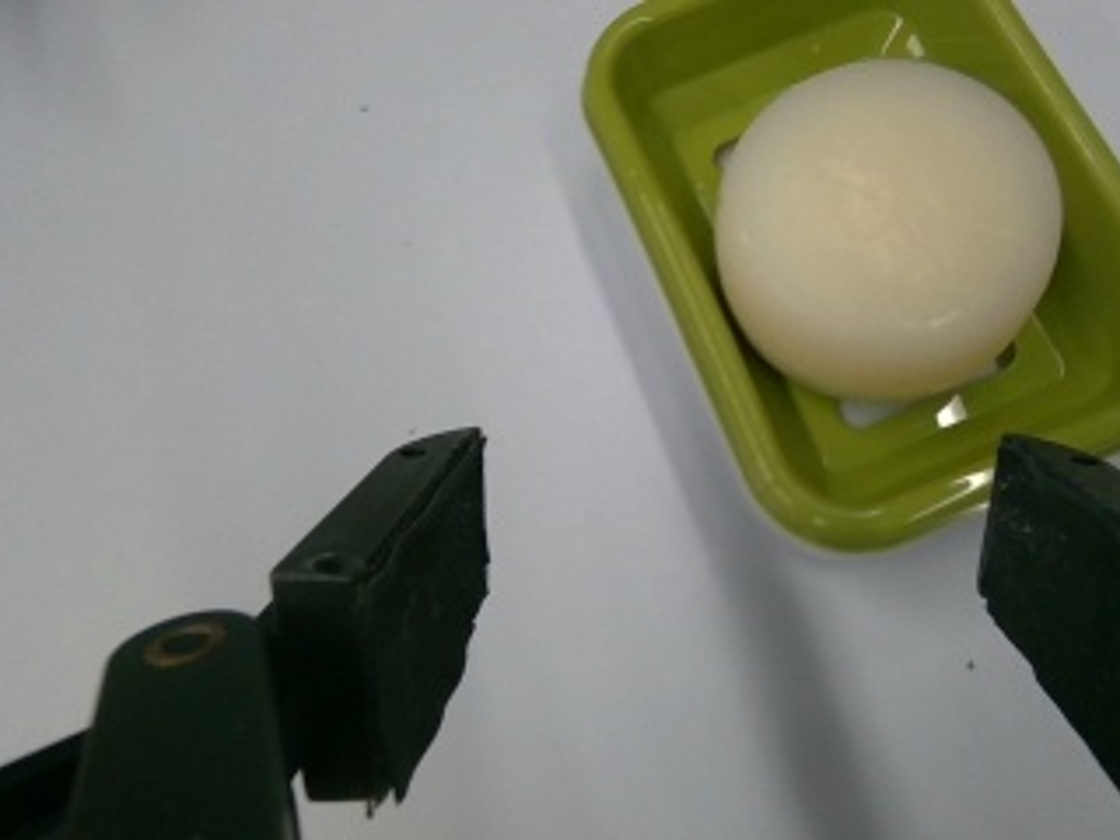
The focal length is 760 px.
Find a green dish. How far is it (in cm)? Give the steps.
Pixel: (1062, 400)
Edges: (677, 315), (1094, 133)
Size in pixels = √((1094 − 677)² + (315 − 133)²) = 455 px
Real size ≈ 9.0 cm
Distance = focal length × real size / size in pixels = 760 × 9.0 / 455 = 15.0 cm
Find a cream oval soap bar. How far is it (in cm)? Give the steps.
Pixel: (890, 204)
Edges: (715, 231), (1058, 231)
Size in pixels = 1058 − 715 = 343 px
Real size ≈ 6.2 cm
Distance = focal length × real size / size in pixels = 760 × 6.2 / 343 = 13.7 cm
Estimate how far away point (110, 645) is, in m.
0.18
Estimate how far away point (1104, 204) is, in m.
0.15
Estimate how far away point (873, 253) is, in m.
0.13
